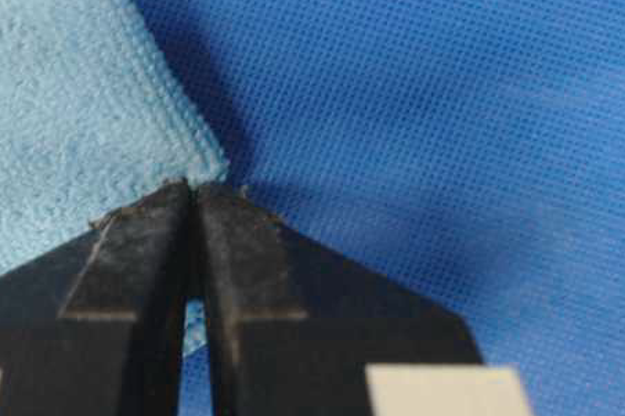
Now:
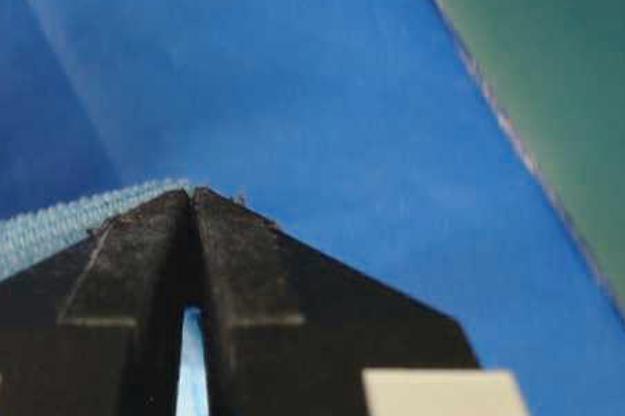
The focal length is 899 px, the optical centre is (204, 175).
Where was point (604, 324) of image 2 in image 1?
out of view
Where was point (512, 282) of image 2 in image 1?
out of view
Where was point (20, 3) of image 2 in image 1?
out of view
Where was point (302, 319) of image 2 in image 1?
on the gripper
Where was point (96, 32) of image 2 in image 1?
out of view
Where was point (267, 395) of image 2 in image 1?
on the gripper
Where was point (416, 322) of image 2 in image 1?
on the gripper
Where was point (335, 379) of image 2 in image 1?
on the gripper
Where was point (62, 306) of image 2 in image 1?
on the gripper
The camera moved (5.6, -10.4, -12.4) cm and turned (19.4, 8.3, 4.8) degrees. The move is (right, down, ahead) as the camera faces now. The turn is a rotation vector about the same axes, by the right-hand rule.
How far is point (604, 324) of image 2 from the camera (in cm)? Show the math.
In image 1: out of view, so can't triangulate
Depth ≈ 33.5 cm
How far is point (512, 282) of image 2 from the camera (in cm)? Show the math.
In image 1: out of view, so can't triangulate
Depth ≈ 33.4 cm
